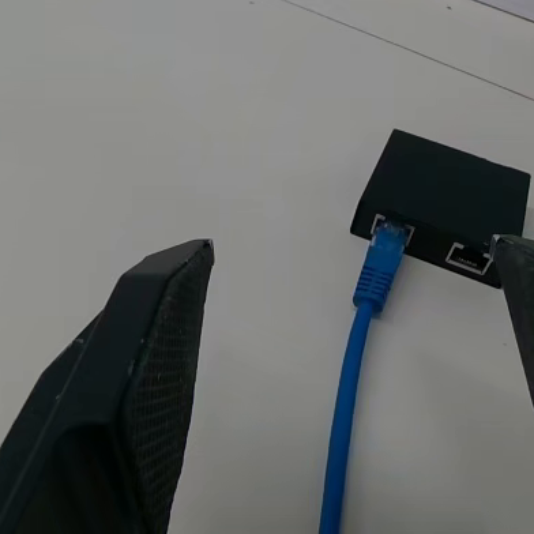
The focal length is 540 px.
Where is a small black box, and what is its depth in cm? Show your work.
Position in the image: (459, 199)
Opposite edges: (371, 178), (520, 234)
Size in pixels = sqrt((520 - 371)^2 + (234 - 178)^2) = 159 px
Real size ≈ 5.3 cm
Depth = focal length * real size / size in pixels = 540 * 5.3 / 159 = 18.0 cm
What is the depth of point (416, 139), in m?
0.209
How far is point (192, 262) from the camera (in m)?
0.088
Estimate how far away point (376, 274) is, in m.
0.166
